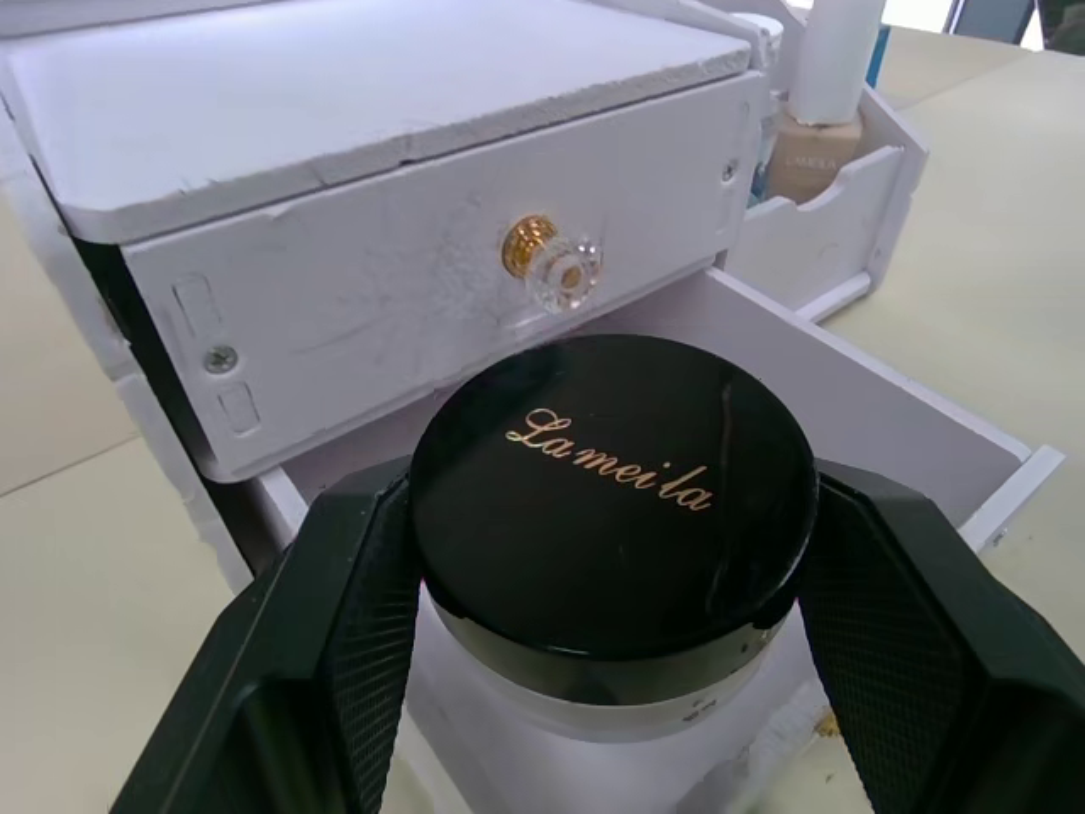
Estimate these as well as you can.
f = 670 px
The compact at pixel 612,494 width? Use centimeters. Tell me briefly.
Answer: From the image, the width of the compact at pixel 612,494 is estimated at 4.6 cm.
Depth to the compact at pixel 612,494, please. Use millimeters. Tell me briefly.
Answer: Measured from the camera, the compact at pixel 612,494 is 81 mm away.
